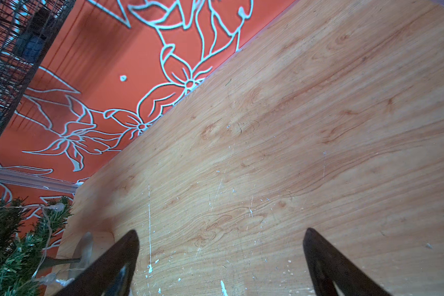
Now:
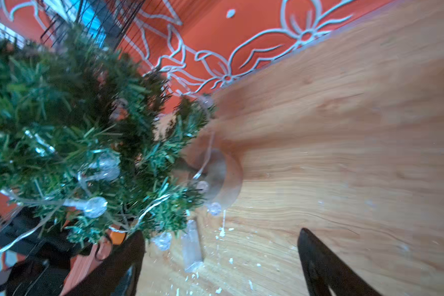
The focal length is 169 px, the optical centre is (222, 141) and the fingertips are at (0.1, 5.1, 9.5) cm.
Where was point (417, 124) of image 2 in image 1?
[246, 131]
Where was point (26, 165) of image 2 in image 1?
out of view
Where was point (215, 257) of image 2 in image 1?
out of view
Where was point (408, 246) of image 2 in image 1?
[252, 209]
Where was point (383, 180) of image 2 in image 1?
[237, 172]
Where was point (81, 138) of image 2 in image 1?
out of view
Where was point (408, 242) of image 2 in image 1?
[251, 206]
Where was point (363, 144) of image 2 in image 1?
[225, 152]
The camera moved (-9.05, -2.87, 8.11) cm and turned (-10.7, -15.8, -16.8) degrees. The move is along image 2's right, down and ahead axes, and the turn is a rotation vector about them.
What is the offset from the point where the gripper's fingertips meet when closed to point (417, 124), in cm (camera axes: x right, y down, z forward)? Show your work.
In image 1: (246, 131)
Lens distortion: small
With the camera's turn undone = (246, 131) rotated by (10.7, 15.8, 16.8) degrees = (305, 112)
Disparity in x = 305 − 417 = -112 px
Pixels from centre = 305 − 222 = 83 px
Depth = (focal length × move right − pixels from centre × move ahead) ÷ disparity = (169 × (-9.05) − 83 × 8.11) ÷ (-112) = (-1529.45 − 673.13) ÷ (-112) = -2202.58 ÷ (-112) = 19.7 cm
Right of the camera ≈ 22.8 cm
Down from the camera ≈ -1.8 cm
From the fingertips = (right, down, depth) − fingertips = (22.8, -1.8, 19.7) − (0.1, 5.1, 9.5) = (22.7, -6.9, 10.2) cm
Between the fingers? no
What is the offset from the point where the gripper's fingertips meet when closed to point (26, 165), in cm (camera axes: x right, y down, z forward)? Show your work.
In image 1: out of view, so can't triangulate
Depth ≈ 14.4 cm
Right of the camera = (x − centre x) × depth ÷ focal length = (26 − 222) × 14.4 ÷ 169 = -16.7 cm
Down from the camera = (y − centre y) × depth ÷ focal length = (165 − 141) × 14.4 ÷ 169 = 2.0 cm
From the fingertips = (right, down, depth) − fingertips = (-16.7, 2.0, 14.4) − (0.1, 5.1, 9.5) = (-16.8, -3.1, 4.9) cm
Between the fingers? no
